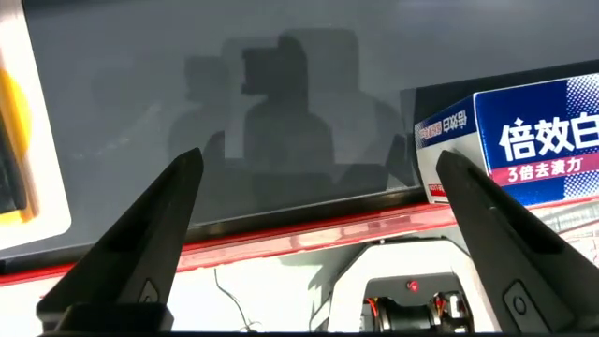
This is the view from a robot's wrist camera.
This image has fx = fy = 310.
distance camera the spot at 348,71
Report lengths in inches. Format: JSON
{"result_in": 6.8}
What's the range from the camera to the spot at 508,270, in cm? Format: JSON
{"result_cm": 8.2}
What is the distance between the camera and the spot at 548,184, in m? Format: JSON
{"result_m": 0.113}
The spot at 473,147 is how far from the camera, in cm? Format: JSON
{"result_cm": 11.9}
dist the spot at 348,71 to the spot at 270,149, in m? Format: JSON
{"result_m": 0.063}
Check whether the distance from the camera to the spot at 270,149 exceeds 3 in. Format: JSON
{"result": true}
